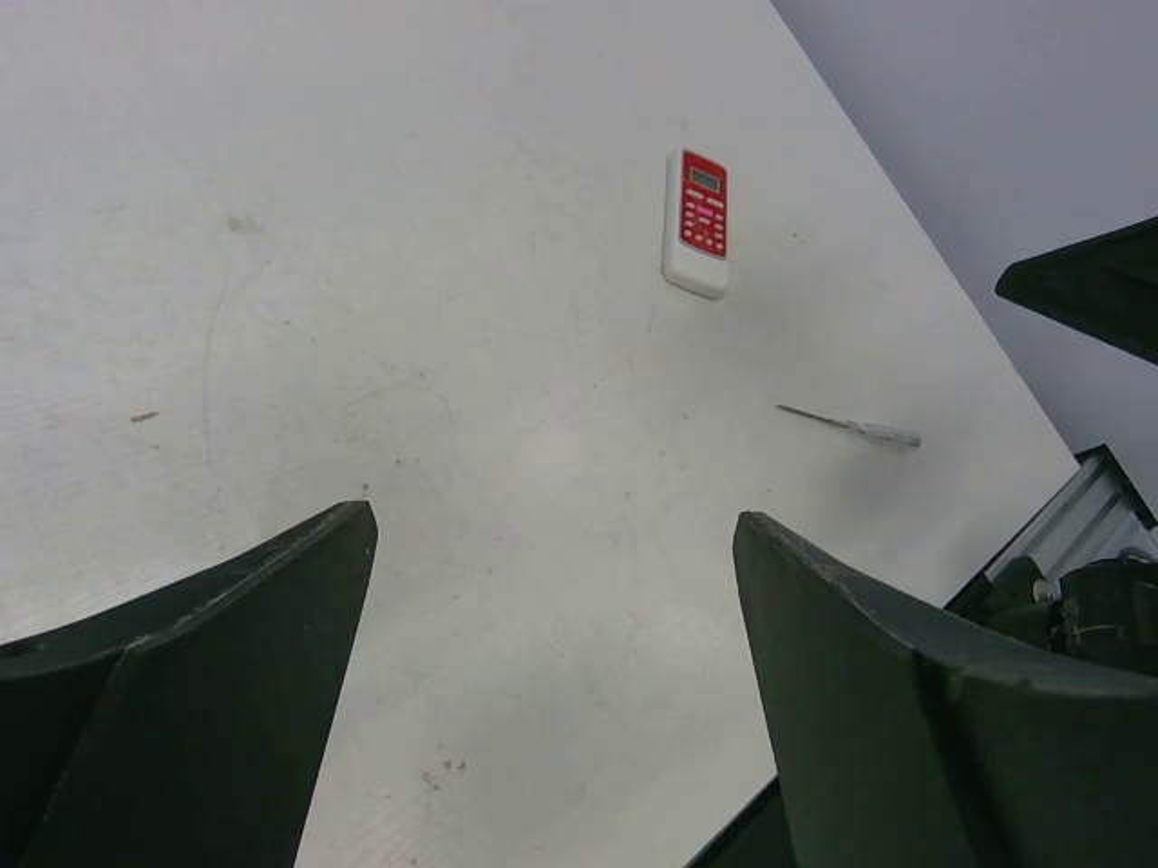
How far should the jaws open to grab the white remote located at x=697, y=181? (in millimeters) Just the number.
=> 51
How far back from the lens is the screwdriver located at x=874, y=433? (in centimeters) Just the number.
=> 57.8
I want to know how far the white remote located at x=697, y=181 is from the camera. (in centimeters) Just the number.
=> 57.1
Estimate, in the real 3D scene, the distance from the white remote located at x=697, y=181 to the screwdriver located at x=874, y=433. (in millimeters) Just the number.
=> 249
